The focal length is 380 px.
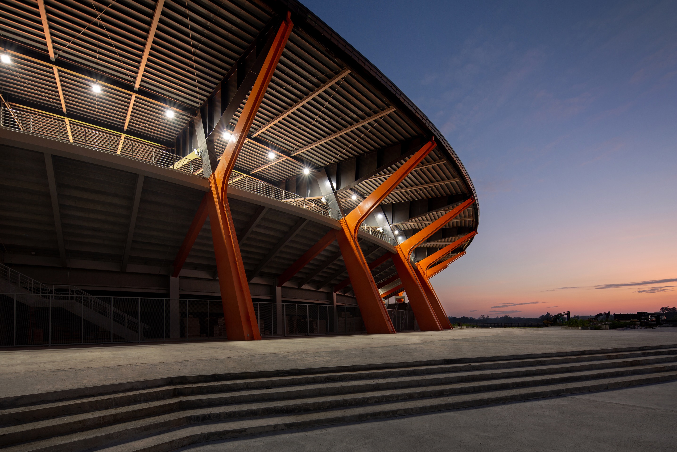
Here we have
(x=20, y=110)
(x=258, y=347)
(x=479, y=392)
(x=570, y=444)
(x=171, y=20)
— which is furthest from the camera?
(x=20, y=110)

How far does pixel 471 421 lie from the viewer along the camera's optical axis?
183 inches

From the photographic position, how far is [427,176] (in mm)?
29188

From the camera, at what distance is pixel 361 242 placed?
30266 mm

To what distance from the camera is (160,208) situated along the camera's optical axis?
1902 centimetres

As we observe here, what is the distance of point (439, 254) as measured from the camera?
144 feet

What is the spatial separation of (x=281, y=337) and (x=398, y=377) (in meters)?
14.8

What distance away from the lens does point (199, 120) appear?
754 inches

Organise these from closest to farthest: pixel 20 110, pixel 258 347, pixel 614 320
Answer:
1. pixel 258 347
2. pixel 20 110
3. pixel 614 320

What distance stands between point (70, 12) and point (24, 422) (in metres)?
14.3

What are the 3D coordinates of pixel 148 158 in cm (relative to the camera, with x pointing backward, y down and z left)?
(-2422, -429, 1214)

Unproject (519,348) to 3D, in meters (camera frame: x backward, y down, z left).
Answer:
(-9.90, 3.20, -4.75)

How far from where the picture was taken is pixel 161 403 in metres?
4.82

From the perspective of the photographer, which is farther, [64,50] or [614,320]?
[614,320]

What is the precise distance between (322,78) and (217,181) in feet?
21.8

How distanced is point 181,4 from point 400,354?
13.3 m

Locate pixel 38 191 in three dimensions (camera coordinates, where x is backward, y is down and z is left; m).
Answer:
(-16.17, -1.49, 12.83)

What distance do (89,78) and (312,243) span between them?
15.7 metres

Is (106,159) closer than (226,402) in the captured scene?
No

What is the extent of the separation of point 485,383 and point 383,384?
1739 mm

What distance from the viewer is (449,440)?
13.2 ft

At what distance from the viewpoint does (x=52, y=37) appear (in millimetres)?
14086

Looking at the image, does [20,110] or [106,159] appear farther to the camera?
[20,110]
